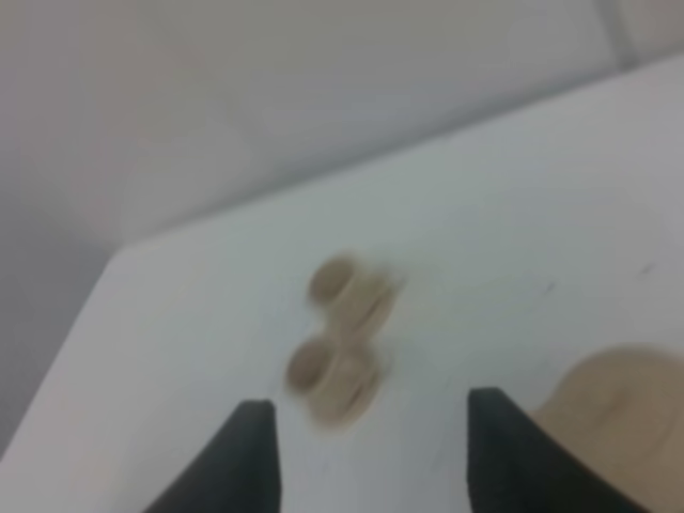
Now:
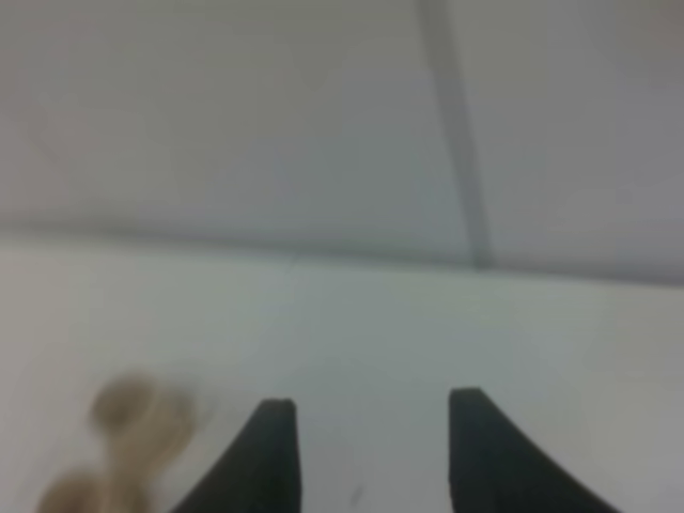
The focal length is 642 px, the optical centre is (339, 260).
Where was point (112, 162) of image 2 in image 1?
[275, 117]
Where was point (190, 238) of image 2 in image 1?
[353, 169]
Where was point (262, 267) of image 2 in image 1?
[419, 165]
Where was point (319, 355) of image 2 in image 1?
[487, 207]
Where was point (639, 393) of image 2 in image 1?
out of view
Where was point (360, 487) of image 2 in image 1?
[551, 285]
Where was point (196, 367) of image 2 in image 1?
[383, 252]
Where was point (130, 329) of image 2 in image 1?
[323, 247]
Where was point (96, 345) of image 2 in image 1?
[299, 267]
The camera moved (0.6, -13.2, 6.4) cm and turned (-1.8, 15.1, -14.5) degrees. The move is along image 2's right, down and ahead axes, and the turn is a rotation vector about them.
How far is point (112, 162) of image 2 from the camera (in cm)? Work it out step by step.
Same point in image 1: (275, 117)
Lens distortion: small
With the camera's turn undone = (275, 117) rotated by (1.8, -15.1, 14.5) degrees = (140, 53)
Shift in y = 53 - 162 = -109 px
Pixels from centre = 53 - 260 = -207 px
Depth = (focal length * move down - pixels from centre * move ahead) / shift = (642 * (-13.2) - (-207) * 6.4) / (-109) = (-8474.4 - (-1324.8)) / (-109) = -7149.6 / (-109) = 65.6 cm
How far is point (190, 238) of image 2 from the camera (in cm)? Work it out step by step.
Same point in image 1: (353, 169)
Lens distortion: small
With the camera's turn undone = (353, 169) rotated by (1.8, -15.1, 14.5) degrees = (208, 131)
Shift in y = 131 - 238 = -107 px
Pixels from centre = 131 - 260 = -129 px
Depth = (focal length * move down - pixels from centre * move ahead) / shift = (642 * (-13.2) - (-129) * 6.4) / (-107) = (-8474.4 - (-825.6)) / (-107) = -7648.8 / (-107) = 71.5 cm
